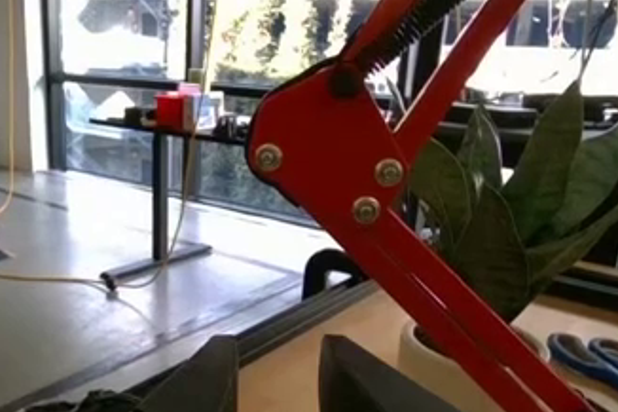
left/right shift for the green potted plant located at <510, 230> ... 6.1 inches to the right
the green potted plant located at <510, 230> camera range ... 13.8 inches
